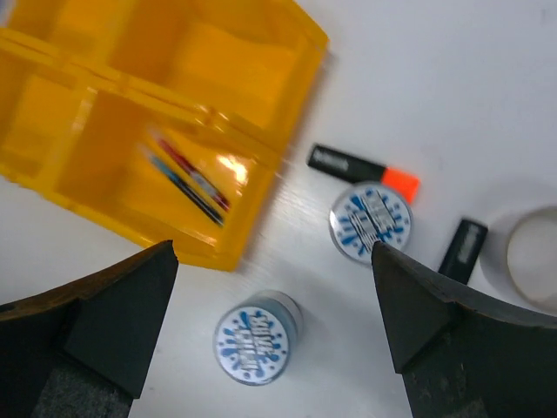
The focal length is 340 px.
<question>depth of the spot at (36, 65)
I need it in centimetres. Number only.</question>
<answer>32.4</answer>
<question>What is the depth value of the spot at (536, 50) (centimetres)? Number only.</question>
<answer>31.4</answer>
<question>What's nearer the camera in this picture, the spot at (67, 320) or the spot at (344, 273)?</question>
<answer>spot at (67, 320)</answer>
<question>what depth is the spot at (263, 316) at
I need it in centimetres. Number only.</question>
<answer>26.6</answer>
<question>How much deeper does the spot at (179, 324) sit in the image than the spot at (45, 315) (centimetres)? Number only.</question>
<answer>27.8</answer>
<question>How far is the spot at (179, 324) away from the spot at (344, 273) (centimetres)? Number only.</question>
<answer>17.6</answer>
